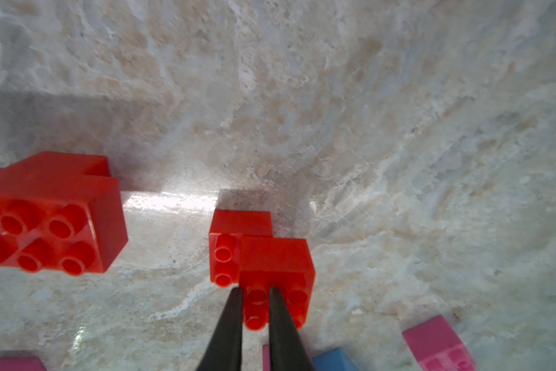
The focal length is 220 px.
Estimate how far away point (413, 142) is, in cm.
11.6
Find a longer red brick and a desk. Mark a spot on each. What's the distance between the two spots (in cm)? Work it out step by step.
Longer red brick: at (36, 227), depth ≈ 8.1 cm
Desk: at (405, 143), depth ≈ 11.6 cm
Gap across the image ≈ 15.9 cm
Depth gap = 11.6 − 8.1 = 3.5 cm
Straight-line distance = √(gap across the image² + depth gap²) = √(15.9² + 3.5²) = 16.3 cm
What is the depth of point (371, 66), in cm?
10.2
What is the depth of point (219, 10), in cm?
9.2
